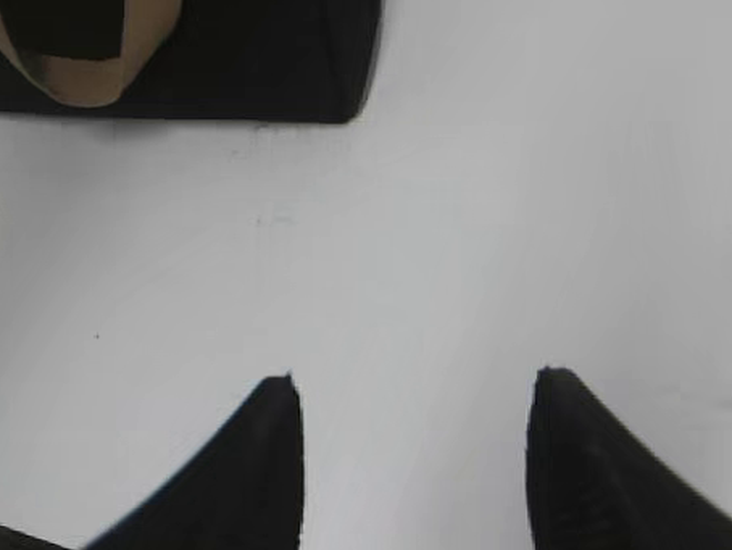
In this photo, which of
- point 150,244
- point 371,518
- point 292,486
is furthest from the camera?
point 150,244

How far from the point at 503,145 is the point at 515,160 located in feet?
0.036

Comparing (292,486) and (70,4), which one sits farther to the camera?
(70,4)

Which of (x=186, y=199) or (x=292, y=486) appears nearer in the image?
(x=292, y=486)

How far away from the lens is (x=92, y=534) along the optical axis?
0.393m

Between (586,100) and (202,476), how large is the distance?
399 millimetres

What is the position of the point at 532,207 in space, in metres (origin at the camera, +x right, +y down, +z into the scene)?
(0.091, -0.037, 0.424)

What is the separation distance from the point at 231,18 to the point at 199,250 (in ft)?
0.402

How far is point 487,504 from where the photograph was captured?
0.379 metres

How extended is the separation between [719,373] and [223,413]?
9.86 inches

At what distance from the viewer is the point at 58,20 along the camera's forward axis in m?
0.397

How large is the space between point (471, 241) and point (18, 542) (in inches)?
10.71

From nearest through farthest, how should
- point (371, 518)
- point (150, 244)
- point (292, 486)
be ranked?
1. point (292, 486)
2. point (371, 518)
3. point (150, 244)

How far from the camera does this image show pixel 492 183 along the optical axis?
43.1 centimetres

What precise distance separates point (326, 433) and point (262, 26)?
20.1cm

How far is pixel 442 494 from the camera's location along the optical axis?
0.382 m

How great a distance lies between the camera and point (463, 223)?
0.425 metres

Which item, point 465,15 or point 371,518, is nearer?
point 371,518

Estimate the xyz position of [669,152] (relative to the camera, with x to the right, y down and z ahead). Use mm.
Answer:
(168, -68, 427)

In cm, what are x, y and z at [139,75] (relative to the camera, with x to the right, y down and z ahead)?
(-11.6, -10.3, 41.9)

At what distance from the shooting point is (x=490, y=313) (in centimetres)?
40.8

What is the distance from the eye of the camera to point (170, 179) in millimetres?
450

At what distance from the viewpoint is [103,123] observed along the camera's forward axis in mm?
464
